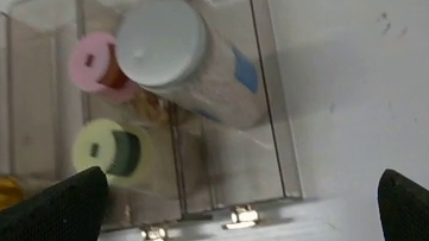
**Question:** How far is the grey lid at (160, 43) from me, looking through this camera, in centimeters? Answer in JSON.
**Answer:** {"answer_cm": 26.9}

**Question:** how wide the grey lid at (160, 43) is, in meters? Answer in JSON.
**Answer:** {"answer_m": 0.055}

